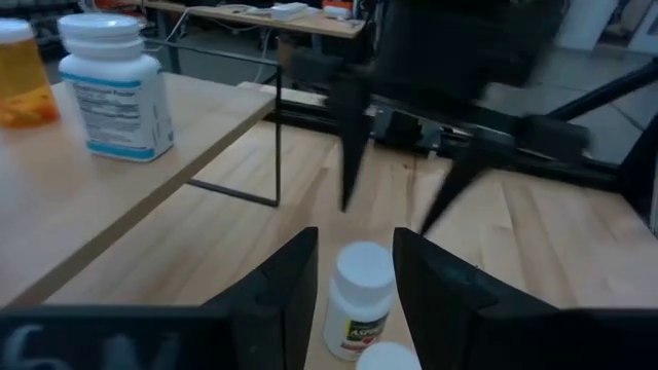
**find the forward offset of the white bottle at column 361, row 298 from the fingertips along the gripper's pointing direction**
About 0.09 meters, forward only.

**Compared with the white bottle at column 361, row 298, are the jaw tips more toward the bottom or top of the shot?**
The jaw tips are closer to the top edge than the white bottle at column 361, row 298.

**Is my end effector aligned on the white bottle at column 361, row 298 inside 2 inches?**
No.

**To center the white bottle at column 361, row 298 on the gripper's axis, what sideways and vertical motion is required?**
It's 0.01 meters right and 0.09 meters down.

